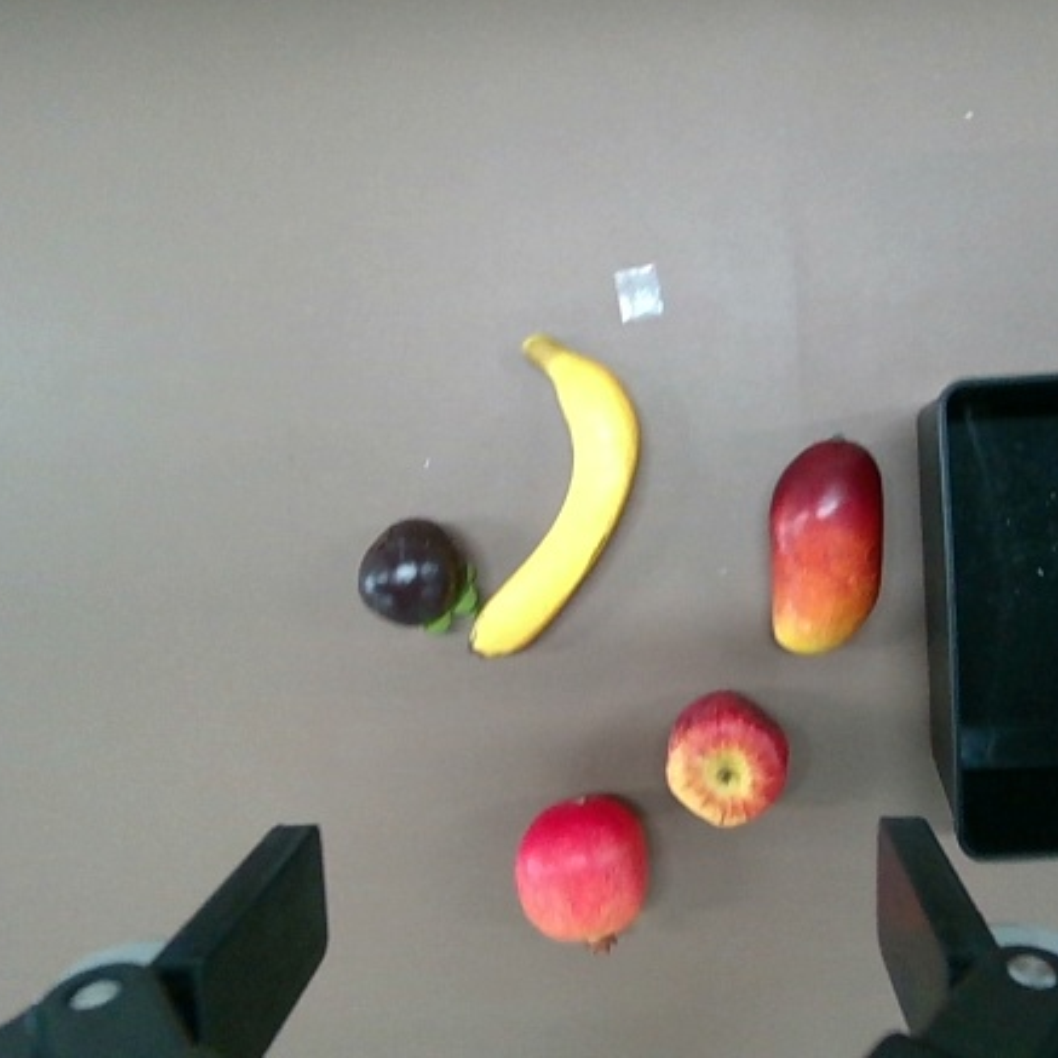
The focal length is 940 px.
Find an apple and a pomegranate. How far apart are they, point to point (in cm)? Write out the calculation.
Apple: pixel (727, 759), depth ≈ 51.1 cm
Pomegranate: pixel (587, 870), depth ≈ 51.4 cm
Gap in the image plane ≈ 9.9 cm
Depth gap = 51.4 − 51.1 = 0.3 cm
Total distance = √(gap in the image plane² + depth gap²) = √(9.9² + 0.3²) = 9.9 cm
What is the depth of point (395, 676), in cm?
57.9
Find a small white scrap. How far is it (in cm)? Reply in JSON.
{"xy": [640, 294], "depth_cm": 55.5}
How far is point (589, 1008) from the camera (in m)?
0.584
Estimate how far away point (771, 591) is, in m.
0.534
